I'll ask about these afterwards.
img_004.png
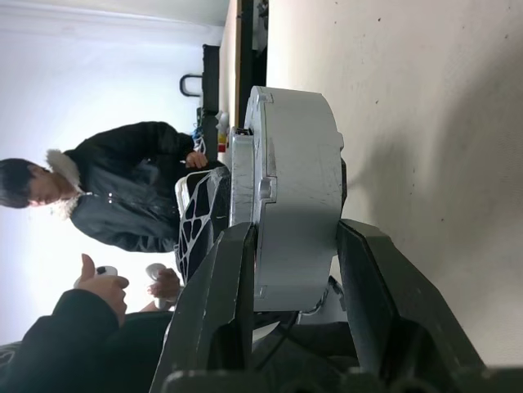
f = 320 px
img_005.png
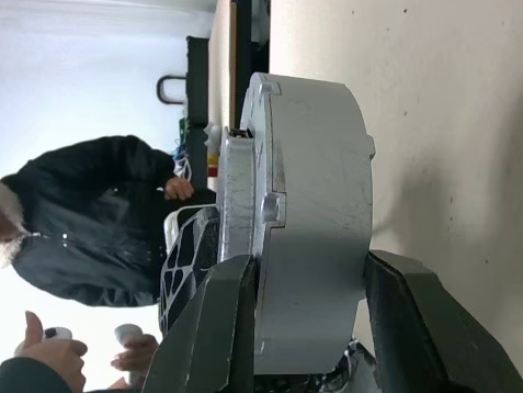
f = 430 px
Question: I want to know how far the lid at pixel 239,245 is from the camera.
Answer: 0.107m.

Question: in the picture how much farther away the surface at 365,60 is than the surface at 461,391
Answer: 0.211m.

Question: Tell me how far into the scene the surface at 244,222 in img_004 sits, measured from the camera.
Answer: 0.096m.

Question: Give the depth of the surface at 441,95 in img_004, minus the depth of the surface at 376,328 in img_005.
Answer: 0.060m.

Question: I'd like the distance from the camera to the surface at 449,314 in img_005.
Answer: 0.070m.

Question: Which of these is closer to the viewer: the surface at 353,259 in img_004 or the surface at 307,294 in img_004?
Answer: The surface at 353,259 in img_004.

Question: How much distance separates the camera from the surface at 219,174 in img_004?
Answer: 0.131m.

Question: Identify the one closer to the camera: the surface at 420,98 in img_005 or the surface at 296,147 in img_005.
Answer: The surface at 296,147 in img_005.

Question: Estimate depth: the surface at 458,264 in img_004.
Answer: 0.141m.

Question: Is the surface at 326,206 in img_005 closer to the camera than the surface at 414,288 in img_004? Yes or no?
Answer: No.

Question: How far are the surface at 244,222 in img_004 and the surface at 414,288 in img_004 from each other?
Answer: 0.048m.

